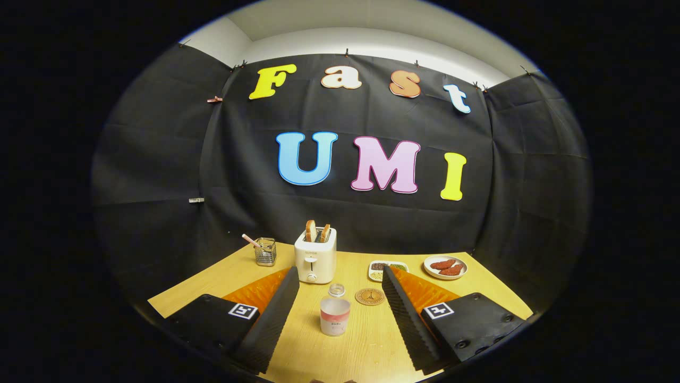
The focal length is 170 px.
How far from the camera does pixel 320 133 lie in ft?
2.764

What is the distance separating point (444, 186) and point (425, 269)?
1.782ft

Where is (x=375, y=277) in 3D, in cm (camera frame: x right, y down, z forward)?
(11.2, 32.7, 56.0)

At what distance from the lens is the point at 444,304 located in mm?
64

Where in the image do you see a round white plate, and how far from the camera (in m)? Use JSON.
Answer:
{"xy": [445, 267], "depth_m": 0.588}

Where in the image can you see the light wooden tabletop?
(366, 346)

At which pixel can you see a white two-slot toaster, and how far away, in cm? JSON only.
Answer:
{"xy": [316, 259], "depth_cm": 49.3}

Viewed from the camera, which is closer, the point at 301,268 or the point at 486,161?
the point at 301,268

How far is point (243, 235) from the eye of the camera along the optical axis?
1.807 feet

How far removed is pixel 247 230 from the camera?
879 millimetres

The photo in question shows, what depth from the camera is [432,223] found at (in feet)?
2.924

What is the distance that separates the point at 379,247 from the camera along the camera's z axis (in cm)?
90.1

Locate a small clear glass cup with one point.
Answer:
[337, 290]

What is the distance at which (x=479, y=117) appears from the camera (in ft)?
2.683

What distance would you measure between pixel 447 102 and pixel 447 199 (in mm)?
727

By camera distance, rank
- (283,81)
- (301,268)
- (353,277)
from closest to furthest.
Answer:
(301,268)
(353,277)
(283,81)

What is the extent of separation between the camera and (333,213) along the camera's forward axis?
884 millimetres

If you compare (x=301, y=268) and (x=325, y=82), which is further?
(x=325, y=82)

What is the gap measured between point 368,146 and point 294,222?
1.947 ft

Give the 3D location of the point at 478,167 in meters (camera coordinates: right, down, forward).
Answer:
(0.869, -0.228, 0.863)

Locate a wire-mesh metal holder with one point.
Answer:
[264,252]

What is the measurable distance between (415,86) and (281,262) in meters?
1.328
